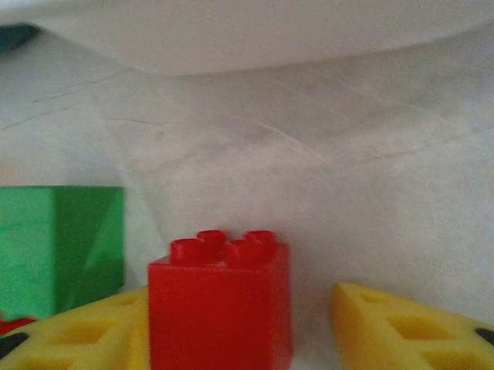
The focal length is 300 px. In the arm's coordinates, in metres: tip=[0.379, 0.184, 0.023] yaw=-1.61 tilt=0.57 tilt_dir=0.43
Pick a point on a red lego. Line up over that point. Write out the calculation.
Red lego: at (220, 292)
Spot straight below the gripper: (248, 300)
Offset right in the picture: about -0.001 m
Offset up in the picture: about 0.009 m
Picture right, in the arm's axes = (cos(yaw), sin(yaw)) = (cos(-1.61), sin(-1.61)) = (-0.039, -0.999)
Picture up, in the arm's axes = (-sin(yaw), cos(yaw)) = (0.999, -0.039)
Move = offset right * picture right + offset up * picture up = -0.001 * (-0.039, -0.999) + 0.009 * (0.999, -0.039) = (0.009, 0.001) m
Target = tip + move = (0.379, 0.184) + (0.009, 0.001) = (0.388, 0.185) m
Length of the move = sqrt(0.009^2 + 0.001^2) = 0.009 m
Lined up before moving (within 0.02 m)? 0.009 < 0.02, so yes
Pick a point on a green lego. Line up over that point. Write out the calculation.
Green lego: at (62, 231)
Spot straight below the gripper: (248, 300)
Offset right in the picture: about -0.051 m
Offset up in the picture: about 0.022 m
Picture right, in the arm's axes = (cos(yaw), sin(yaw)) = (cos(-1.61), sin(-1.61)) = (-0.039, -0.999)
Picture up, in the arm's axes = (-sin(yaw), cos(yaw)) = (0.999, -0.039)
Move = offset right * picture right + offset up * picture up = -0.051 * (-0.039, -0.999) + 0.022 * (0.999, -0.039) = (0.024, 0.050) m
Target = tip + move = (0.379, 0.184) + (0.024, 0.050) = (0.403, 0.234) m
Length of the move = sqrt(0.024^2 + 0.050^2) = 0.055 m
Lined up before moving (within 0.02 m)? 0.055 >= 0.02, so no
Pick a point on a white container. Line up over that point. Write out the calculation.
White container: at (187, 42)
Spot straight below the gripper: (248, 300)
Offset right in the picture: about -0.005 m
Offset up in the picture: about 0.067 m
Picture right, in the arm's axes = (cos(yaw), sin(yaw)) = (cos(-1.61), sin(-1.61)) = (-0.039, -0.999)
Picture up, in the arm's axes = (-sin(yaw), cos(yaw)) = (0.999, -0.039)
Move = offset right * picture right + offset up * picture up = -0.005 * (-0.039, -0.999) + 0.067 * (0.999, -0.039) = (0.067, 0.002) m
Target = tip + move = (0.379, 0.184) + (0.067, 0.002) = (0.446, 0.186) m
Length of the move = sqrt(0.067^2 + 0.002^2) = 0.067 m
Lined up before moving (within 0.02 m)? 0.067 >= 0.02, so no
